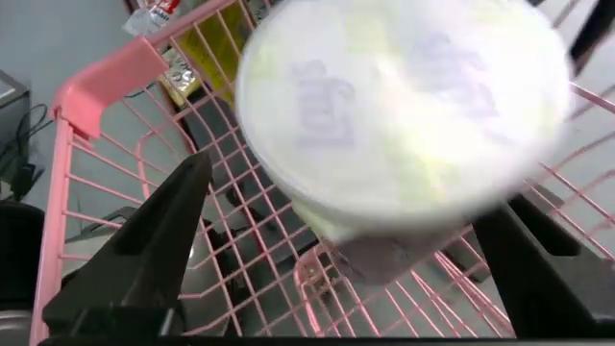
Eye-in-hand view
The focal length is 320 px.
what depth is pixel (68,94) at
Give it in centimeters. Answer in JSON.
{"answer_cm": 22.2}
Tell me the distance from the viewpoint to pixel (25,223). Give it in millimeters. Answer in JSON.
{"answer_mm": 441}
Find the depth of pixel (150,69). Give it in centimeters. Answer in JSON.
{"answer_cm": 25.0}
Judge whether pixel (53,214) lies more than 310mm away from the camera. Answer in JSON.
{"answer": false}
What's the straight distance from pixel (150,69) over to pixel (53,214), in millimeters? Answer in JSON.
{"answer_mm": 133}
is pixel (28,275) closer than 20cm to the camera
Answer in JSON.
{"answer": false}
